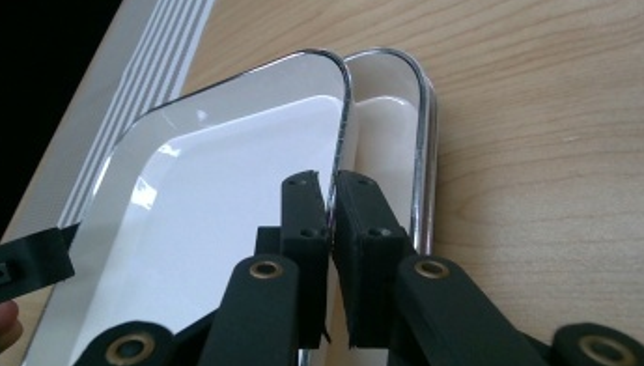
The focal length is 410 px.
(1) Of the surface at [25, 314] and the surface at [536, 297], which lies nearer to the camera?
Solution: the surface at [536, 297]
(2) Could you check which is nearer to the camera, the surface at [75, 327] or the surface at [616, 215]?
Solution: the surface at [616, 215]
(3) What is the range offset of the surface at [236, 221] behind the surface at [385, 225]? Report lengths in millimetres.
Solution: 96 millimeters
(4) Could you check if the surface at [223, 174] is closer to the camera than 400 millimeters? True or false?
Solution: true
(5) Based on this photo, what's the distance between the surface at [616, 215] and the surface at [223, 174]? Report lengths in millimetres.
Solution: 148 millimeters
